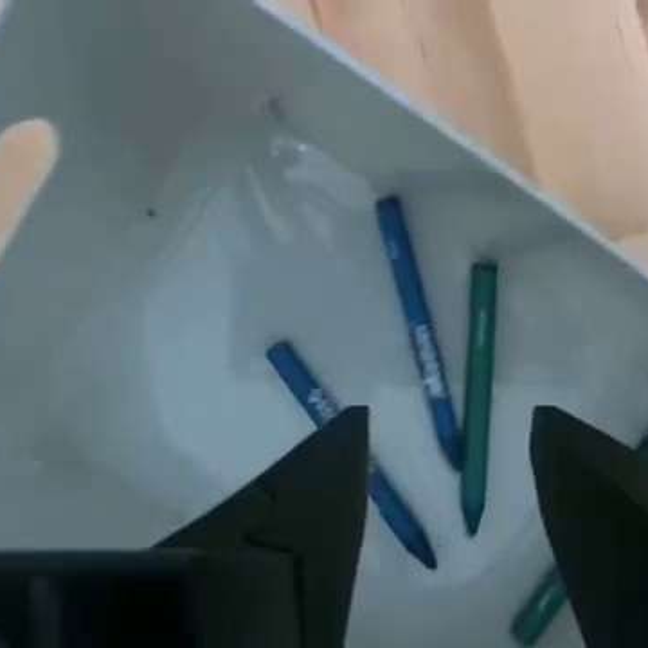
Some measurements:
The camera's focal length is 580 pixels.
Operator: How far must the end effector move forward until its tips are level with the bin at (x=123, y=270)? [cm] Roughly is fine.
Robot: 8 cm.
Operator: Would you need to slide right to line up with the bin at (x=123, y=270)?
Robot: No.
